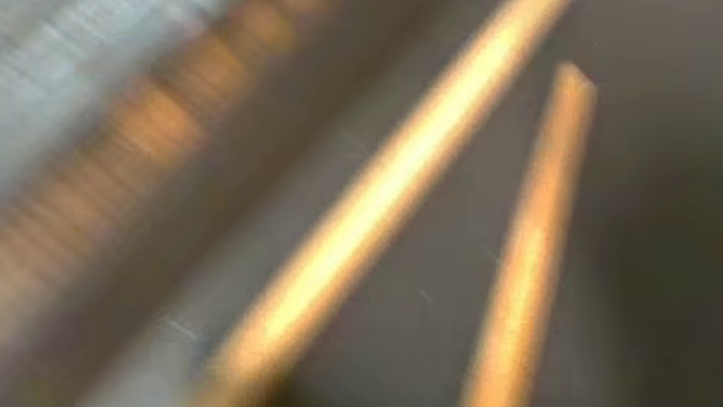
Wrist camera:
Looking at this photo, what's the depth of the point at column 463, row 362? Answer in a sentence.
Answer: The point at column 463, row 362 has a depth from the camera of 134 millimeters.
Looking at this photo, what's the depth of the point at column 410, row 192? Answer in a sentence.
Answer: The point at column 410, row 192 has a depth from the camera of 145 millimeters.
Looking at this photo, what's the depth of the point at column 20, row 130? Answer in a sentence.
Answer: The point at column 20, row 130 has a depth from the camera of 129 millimeters.
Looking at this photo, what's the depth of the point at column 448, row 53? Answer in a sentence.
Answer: The point at column 448, row 53 has a depth from the camera of 157 millimeters.
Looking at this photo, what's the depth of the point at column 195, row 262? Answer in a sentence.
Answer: The point at column 195, row 262 has a depth from the camera of 139 millimeters.
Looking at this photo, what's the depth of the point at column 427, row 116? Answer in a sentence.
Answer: The point at column 427, row 116 has a depth from the camera of 151 millimeters.
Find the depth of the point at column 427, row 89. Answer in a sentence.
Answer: The range from the camera to the point at column 427, row 89 is 153 millimeters.
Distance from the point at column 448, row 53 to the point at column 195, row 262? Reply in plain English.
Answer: Straight-line distance, the point at column 195, row 262 to the point at column 448, row 53: 65 millimeters.
